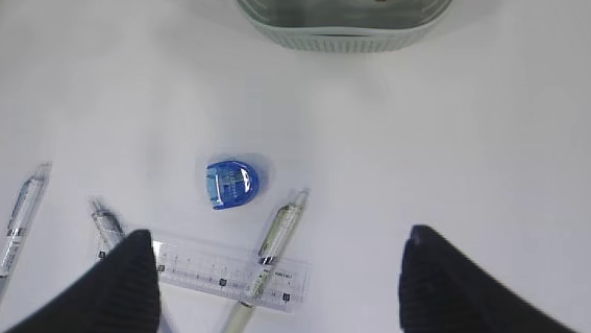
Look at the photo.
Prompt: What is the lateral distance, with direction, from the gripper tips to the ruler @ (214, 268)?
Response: Maybe 2 inches to the left.

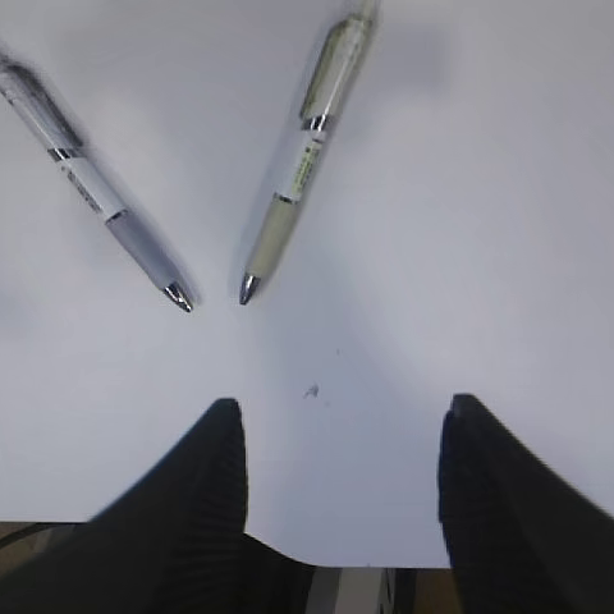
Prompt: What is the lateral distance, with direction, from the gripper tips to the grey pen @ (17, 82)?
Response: Maybe 6 inches to the left.

